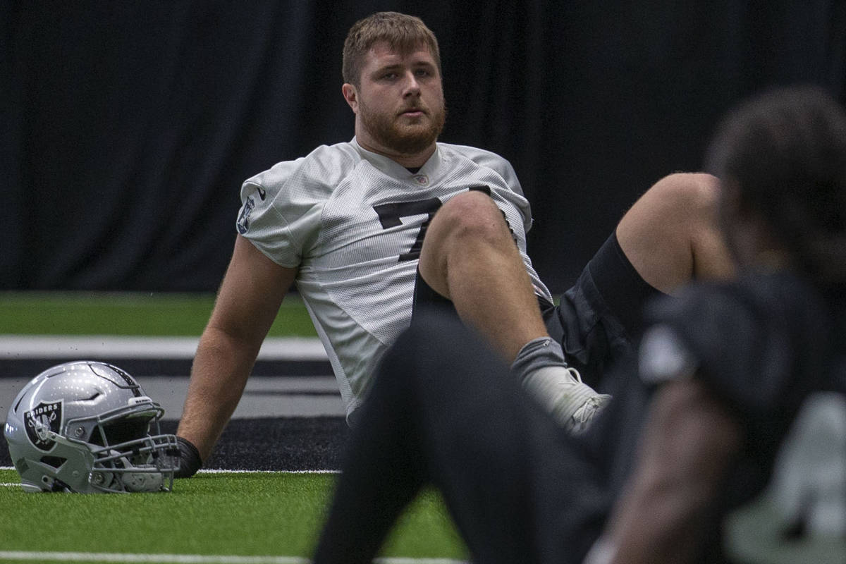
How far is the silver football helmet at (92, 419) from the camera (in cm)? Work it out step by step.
Opposite edges: (4, 435), (175, 436)
True span ≈ 32.3 cm
Span in the image = √((175 - 4)² + (436 - 435)²) = 171 px
Focal length ≈ 10220 px
Depth = focal length × true span / span in the image = 10220 × 32.3 / 171 = 1930.4 cm
